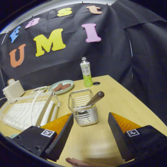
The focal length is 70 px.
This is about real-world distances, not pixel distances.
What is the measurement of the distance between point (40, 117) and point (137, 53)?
0.920 m

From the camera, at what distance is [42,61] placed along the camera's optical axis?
0.677m

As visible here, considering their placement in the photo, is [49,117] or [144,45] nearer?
[49,117]

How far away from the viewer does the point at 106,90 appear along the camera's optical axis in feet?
1.294

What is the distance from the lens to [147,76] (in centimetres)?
51.0

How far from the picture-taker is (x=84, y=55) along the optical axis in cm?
69.6

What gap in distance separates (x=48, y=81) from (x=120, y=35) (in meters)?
0.989

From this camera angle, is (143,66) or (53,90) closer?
(53,90)

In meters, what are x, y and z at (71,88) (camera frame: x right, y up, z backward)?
(-0.087, -0.043, -0.519)

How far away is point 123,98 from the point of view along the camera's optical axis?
0.288 m

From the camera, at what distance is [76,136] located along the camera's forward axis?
16.6 centimetres

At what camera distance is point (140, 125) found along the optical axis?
0.445 ft

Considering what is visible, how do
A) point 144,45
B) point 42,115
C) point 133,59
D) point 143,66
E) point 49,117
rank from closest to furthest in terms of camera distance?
point 42,115
point 49,117
point 144,45
point 143,66
point 133,59

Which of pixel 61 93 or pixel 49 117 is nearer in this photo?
pixel 49 117

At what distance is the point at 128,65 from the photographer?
725 millimetres

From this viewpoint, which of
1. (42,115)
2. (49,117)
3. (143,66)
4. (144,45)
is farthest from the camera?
(143,66)

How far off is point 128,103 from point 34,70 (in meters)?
0.896

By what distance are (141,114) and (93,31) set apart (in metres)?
0.863

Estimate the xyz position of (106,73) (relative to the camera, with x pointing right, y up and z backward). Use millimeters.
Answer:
(251, 123, -771)

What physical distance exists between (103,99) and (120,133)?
0.871 ft

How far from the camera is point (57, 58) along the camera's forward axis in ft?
2.260

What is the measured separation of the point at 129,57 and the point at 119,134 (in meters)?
0.883

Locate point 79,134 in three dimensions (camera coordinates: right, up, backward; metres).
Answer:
(-0.019, -0.174, -0.173)
